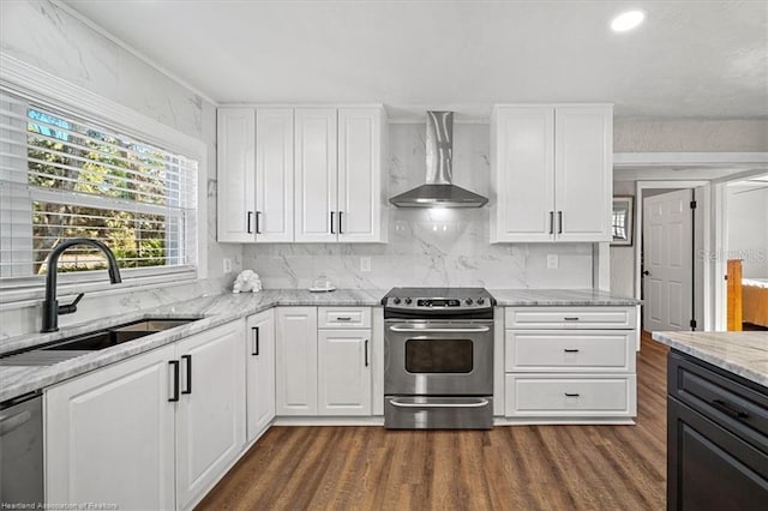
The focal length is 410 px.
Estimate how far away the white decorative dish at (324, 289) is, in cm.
343.9
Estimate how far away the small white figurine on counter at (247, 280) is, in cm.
339.1
